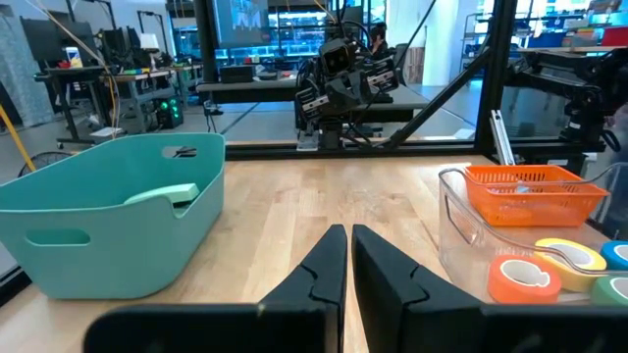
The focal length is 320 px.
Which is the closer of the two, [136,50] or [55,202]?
[55,202]

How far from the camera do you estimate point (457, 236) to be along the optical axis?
0.420 m

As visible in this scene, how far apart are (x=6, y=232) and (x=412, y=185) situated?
1.795ft

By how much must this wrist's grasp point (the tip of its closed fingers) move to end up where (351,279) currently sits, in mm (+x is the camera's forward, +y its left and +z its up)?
(247, -29, -93)

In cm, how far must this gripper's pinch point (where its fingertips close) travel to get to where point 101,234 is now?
27.2

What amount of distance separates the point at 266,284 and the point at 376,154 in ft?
1.603

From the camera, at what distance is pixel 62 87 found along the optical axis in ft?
11.690

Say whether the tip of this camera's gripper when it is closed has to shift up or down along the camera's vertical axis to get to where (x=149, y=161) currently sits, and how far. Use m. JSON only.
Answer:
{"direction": "up", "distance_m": 0.051}

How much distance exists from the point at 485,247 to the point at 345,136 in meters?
0.440

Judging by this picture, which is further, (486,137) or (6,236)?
(486,137)

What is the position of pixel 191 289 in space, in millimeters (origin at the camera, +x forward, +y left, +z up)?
(348, 137, -121)

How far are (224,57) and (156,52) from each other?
3605 mm

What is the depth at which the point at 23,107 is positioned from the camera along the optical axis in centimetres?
385.4

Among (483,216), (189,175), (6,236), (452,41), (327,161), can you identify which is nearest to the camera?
(6,236)

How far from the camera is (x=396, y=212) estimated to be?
495 mm

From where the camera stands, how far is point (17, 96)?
149.34 inches

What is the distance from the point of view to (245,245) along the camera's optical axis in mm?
424

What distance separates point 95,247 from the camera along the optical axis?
0.291m

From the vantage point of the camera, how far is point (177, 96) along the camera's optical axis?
4204 millimetres

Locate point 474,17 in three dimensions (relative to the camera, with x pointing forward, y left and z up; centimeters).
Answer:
(416.6, -208.9, 215.7)

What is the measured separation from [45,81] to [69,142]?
85.5 centimetres

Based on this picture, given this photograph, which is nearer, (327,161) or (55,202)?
(55,202)

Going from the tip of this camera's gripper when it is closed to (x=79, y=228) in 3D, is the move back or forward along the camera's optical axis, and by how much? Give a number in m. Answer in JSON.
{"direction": "forward", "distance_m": 0.170}

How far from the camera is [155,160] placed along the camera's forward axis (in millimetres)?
539

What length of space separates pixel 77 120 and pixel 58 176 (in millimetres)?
4604

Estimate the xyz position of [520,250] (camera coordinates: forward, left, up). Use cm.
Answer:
(39.3, -25.4, -8.8)

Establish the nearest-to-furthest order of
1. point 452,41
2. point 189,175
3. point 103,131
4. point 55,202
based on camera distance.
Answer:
point 55,202 → point 189,175 → point 103,131 → point 452,41
